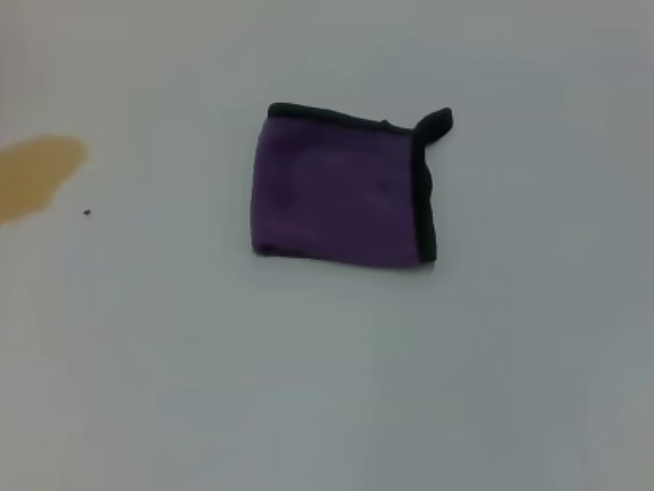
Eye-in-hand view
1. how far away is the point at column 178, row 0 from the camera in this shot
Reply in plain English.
The point at column 178, row 0 appears at a camera distance of 29 in.
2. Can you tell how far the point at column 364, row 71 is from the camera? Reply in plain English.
The camera is separated from the point at column 364, row 71 by 27 in.
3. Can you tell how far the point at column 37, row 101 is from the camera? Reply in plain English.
The point at column 37, row 101 lies at roughly 26 in from the camera.
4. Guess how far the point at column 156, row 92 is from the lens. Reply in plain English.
From the look of it, the point at column 156, row 92 is 26 in from the camera.
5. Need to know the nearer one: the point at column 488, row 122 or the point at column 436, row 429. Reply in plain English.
From the camera's viewpoint, the closer of the point at column 488, row 122 and the point at column 436, row 429 is the point at column 436, row 429.
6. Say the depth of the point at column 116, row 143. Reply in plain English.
The distance from the camera to the point at column 116, row 143 comes out to 25 in.
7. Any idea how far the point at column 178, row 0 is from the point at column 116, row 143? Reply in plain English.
The vector from the point at column 178, row 0 to the point at column 116, row 143 has a length of 6 in.
